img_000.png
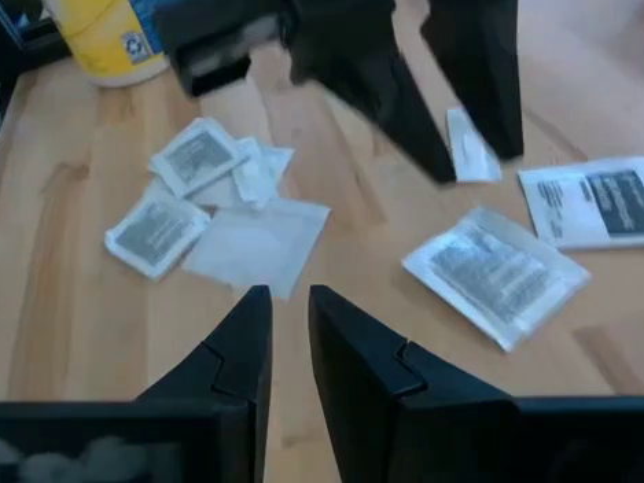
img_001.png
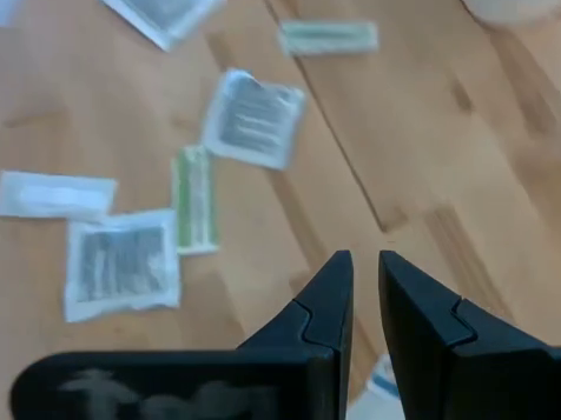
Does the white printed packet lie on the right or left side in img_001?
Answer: Left.
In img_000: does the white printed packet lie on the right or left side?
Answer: Right.
